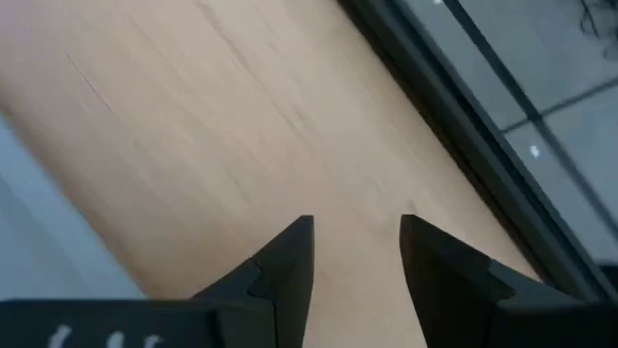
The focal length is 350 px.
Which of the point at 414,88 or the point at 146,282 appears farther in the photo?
the point at 414,88

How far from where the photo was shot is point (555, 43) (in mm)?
1536

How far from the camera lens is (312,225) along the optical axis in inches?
3.82

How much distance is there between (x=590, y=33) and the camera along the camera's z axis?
162.3 cm

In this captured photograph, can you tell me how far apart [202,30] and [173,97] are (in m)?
0.036

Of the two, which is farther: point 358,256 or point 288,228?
point 358,256

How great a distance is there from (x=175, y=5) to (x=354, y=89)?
0.307ft

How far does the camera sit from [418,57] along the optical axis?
17.3 cm

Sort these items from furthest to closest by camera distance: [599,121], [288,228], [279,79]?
[599,121] > [279,79] > [288,228]

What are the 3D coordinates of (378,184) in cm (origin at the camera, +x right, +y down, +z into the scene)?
(3.5, 0.5, 17.3)

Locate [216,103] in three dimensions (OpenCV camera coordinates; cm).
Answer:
(-4.2, -3.2, 15.6)

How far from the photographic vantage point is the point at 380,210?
171mm

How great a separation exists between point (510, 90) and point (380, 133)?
149.5cm

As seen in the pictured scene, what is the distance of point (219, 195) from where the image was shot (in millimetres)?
149

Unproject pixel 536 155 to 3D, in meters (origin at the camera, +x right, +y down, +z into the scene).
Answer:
(0.932, -0.076, 1.369)

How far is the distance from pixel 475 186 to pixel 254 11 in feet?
0.489

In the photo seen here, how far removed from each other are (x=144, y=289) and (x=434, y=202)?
14.1 centimetres

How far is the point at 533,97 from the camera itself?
1.427 meters

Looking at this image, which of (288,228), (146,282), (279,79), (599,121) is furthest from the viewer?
(599,121)

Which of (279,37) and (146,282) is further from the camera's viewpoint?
(279,37)

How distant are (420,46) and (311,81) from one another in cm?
5.9

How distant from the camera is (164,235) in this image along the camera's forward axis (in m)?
0.140

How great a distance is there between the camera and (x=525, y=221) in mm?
184
